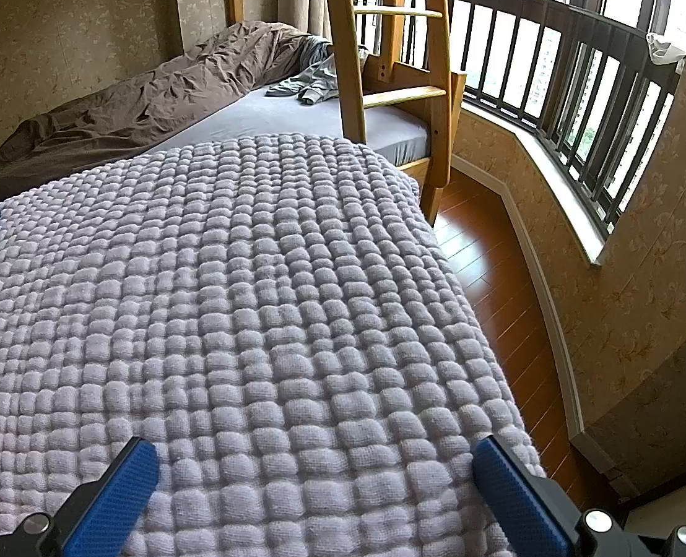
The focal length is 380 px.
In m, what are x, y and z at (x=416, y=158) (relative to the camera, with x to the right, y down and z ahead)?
(0.255, -0.422, 1.274)

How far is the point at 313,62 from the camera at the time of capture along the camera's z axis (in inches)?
57.85

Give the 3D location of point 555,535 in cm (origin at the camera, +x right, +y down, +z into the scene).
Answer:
(4.5, 4.9, 5.6)

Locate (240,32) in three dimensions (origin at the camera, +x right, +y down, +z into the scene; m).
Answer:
(-0.493, -1.296, 1.628)

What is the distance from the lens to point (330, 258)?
154 mm

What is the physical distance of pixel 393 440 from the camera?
0.330 ft

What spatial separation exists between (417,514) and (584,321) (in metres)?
1.096

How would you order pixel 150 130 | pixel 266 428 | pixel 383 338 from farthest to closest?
pixel 150 130 → pixel 383 338 → pixel 266 428

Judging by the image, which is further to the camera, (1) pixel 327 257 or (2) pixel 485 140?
(2) pixel 485 140

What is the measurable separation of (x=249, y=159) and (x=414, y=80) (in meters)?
1.200

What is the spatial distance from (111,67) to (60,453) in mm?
2330

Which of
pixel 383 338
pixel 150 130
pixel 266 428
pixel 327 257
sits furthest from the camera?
pixel 150 130

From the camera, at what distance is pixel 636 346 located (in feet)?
2.253

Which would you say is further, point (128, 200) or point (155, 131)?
point (155, 131)

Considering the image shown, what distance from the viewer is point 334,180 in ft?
0.645

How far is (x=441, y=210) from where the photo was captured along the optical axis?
1579 millimetres

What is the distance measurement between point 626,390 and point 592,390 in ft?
0.501

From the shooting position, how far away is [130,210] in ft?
0.572

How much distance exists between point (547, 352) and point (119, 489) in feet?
4.122

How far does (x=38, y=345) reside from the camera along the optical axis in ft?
0.368

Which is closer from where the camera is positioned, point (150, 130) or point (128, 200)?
point (128, 200)

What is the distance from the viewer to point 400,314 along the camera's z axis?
0.135 meters

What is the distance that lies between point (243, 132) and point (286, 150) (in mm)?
1059
